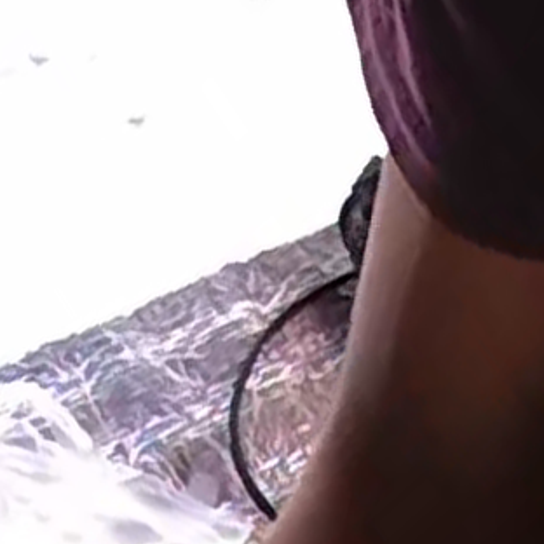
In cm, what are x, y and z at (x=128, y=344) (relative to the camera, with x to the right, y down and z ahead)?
(-7.3, 3.7, 68.4)

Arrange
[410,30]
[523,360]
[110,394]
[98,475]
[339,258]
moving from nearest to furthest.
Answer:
[410,30]
[523,360]
[98,475]
[110,394]
[339,258]

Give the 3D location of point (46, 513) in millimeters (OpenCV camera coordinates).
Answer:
(-98, 105, 583)

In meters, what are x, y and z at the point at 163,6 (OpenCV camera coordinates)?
(-0.084, -0.205, 1.027)

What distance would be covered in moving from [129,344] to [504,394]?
0.358m

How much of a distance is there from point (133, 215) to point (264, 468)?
0.301 meters

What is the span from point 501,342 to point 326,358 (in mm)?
364

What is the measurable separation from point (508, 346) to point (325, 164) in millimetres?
707

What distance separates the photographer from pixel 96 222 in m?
0.883

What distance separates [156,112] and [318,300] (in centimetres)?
26.5

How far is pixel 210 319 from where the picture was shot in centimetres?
70.6

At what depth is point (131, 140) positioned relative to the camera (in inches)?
36.06

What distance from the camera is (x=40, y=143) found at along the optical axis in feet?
2.896

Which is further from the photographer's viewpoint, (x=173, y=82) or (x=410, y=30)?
(x=173, y=82)

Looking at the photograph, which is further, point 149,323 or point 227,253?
point 227,253

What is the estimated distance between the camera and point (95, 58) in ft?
3.154

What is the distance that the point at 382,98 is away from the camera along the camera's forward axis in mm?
335

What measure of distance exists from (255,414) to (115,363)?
74 mm

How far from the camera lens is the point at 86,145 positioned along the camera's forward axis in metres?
0.894

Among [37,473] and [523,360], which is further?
[37,473]

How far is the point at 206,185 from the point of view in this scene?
97.2cm

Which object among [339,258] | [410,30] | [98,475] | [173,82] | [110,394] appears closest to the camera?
[410,30]

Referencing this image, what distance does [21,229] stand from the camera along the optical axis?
0.823 metres
